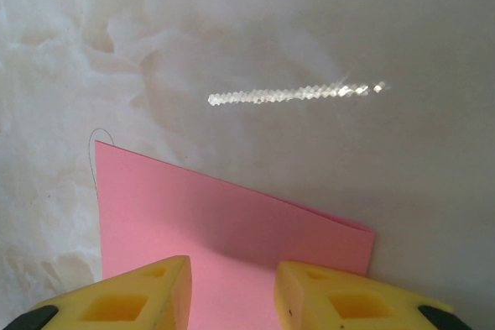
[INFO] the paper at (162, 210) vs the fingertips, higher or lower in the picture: Higher.
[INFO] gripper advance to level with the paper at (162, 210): 2 cm.
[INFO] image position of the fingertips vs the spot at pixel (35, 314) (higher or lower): Higher.
